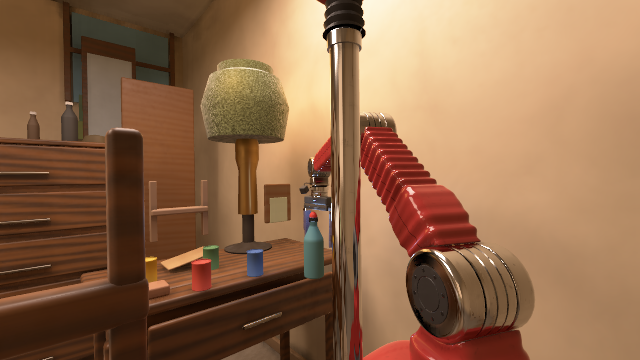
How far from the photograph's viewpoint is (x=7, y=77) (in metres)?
2.595

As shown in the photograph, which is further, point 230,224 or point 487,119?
point 230,224

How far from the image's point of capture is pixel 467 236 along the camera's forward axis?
438mm

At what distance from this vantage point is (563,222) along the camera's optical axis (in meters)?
0.867

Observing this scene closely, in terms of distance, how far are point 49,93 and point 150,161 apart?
4.887 ft

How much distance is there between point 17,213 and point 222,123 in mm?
1258

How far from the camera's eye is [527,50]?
0.927 metres

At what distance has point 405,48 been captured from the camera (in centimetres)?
125.5

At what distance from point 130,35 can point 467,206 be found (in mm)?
3732

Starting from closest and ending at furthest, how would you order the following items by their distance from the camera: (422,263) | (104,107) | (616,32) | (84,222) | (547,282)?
(422,263) → (616,32) → (547,282) → (84,222) → (104,107)

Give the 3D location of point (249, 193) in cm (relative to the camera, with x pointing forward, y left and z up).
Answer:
(146.4, 35.3, -6.8)

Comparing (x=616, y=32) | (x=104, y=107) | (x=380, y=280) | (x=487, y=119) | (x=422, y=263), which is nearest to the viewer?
(x=422, y=263)

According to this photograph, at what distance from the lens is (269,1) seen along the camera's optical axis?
2.065 meters

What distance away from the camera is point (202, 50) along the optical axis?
3.059 m

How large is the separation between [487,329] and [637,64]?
866 millimetres

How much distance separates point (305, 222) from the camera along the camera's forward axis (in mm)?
1133

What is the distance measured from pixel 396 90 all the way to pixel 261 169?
1225 mm

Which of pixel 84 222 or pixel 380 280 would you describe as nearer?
pixel 380 280

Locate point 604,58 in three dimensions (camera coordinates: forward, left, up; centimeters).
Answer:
(79.6, -77.5, 33.1)

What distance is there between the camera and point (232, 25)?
2.516 meters

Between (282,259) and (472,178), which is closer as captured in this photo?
(472,178)

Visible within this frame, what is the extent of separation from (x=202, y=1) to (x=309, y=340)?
3098 mm

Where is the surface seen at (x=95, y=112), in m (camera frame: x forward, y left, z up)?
(2.806, 2.157, 0.649)
